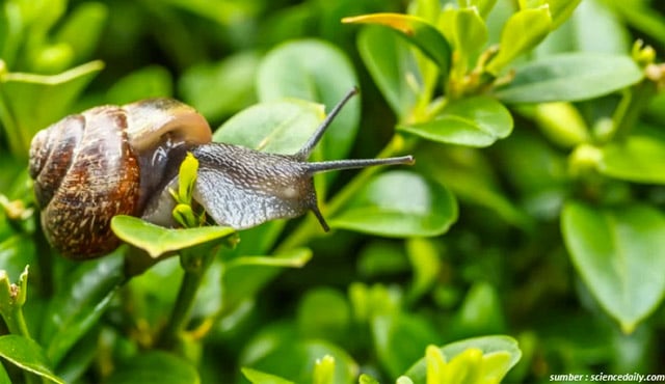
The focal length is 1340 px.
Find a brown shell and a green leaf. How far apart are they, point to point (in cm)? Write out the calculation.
Brown shell: at (89, 169), depth ~ 20.0 cm
Green leaf: at (569, 78), depth ~ 21.9 cm
Difference in the image plane ~ 7.6 cm
Depth difference = 21.9 - 20.0 = 1.9 cm
Straight-line distance = sqrt(difference in the image plane**2 + depth difference**2) = sqrt(7.6**2 + 1.9**2) = 7.8 cm
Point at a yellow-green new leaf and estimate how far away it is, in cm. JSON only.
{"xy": [163, 235], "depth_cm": 17.7}
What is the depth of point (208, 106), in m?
0.27
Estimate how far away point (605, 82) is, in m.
0.21
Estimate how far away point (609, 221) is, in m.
0.23
